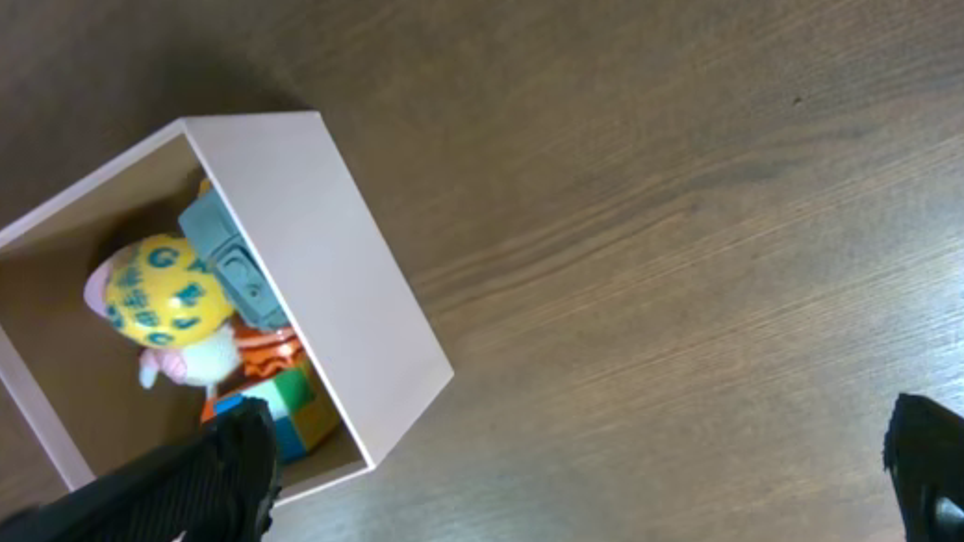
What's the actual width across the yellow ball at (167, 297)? 53 millimeters
